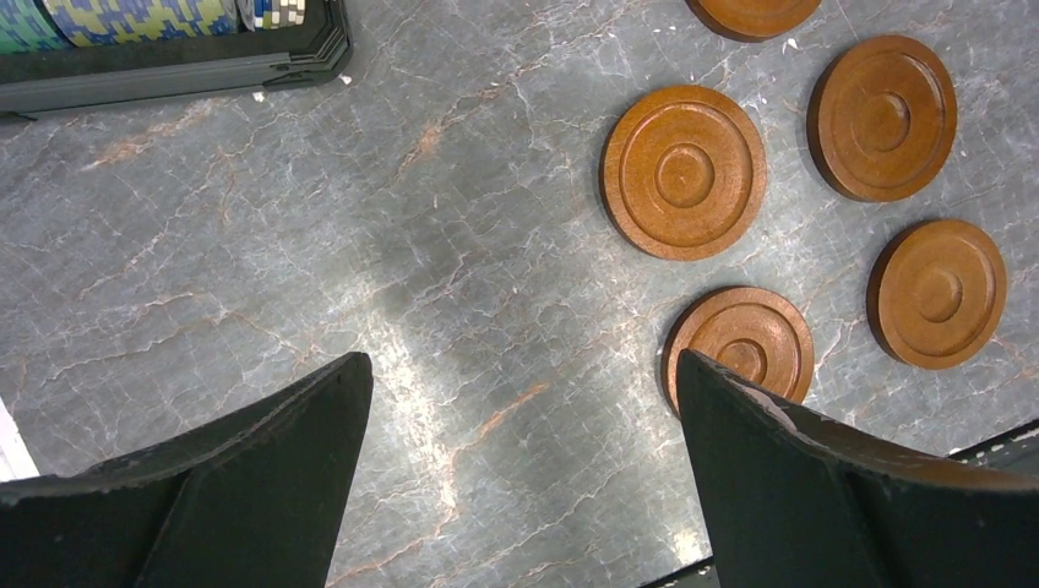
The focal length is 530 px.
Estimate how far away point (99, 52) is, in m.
0.234
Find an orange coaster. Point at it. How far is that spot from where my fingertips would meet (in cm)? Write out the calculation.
Where the fingertips would meet: pixel (520, 362), depth ≈ 14.9 cm
Orange coaster: pixel (683, 159), depth ≈ 33.6 cm
Ahead = object depth - fingertip depth = 33.6 - 14.9 = 18.7 cm
Right of the fingertips ≈ 10.1 cm
Down from the fingertips ≈ -10.5 cm
Distance = √(ahead² + right² + down²) = √(18.7² + 10.1² + (-10.5)²) = 23.7 cm
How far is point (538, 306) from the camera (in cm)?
33.8
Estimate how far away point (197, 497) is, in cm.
7.0
